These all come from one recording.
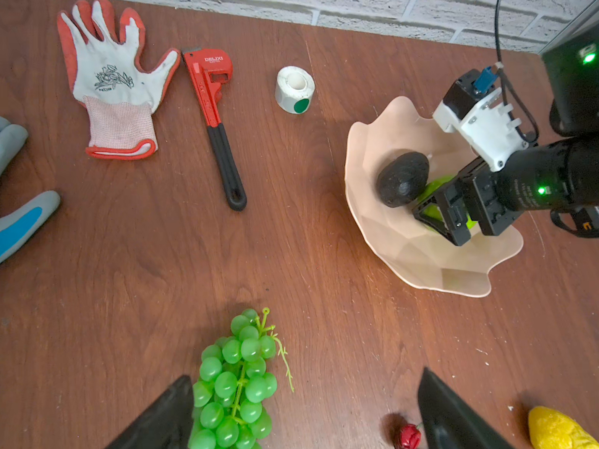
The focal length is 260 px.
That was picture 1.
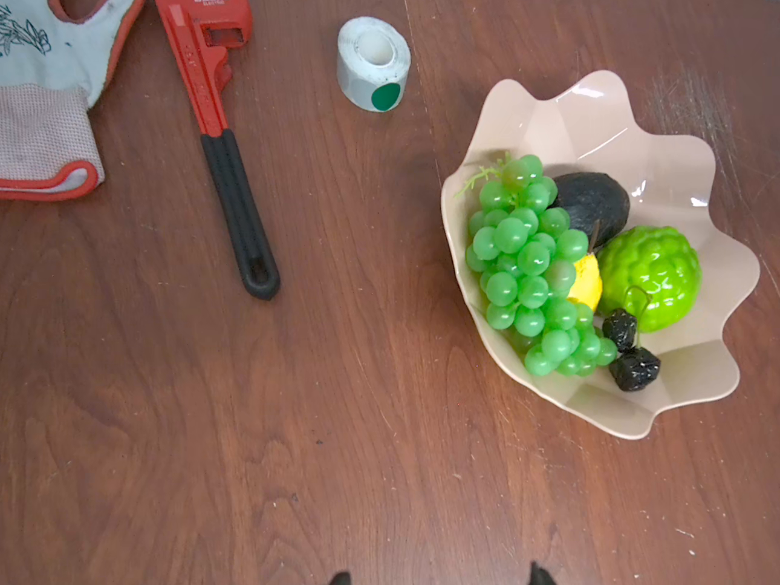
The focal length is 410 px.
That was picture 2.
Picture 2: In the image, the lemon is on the right.
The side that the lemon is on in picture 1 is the right.
